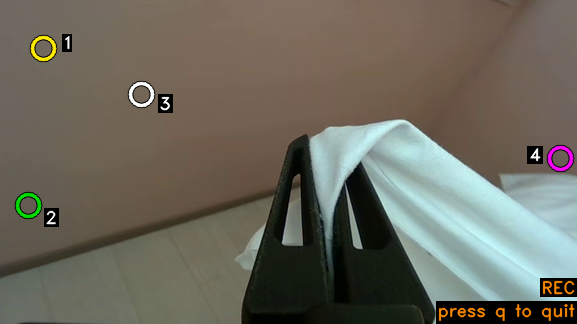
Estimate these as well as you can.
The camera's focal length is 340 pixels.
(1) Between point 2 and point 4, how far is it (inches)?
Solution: 95.3 inches
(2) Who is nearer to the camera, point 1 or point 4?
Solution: Point 1
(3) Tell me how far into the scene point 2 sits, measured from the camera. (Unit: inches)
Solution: 33.1 inches
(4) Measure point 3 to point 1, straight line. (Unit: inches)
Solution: 8.8 inches
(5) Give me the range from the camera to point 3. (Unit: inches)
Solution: 33.0 inches
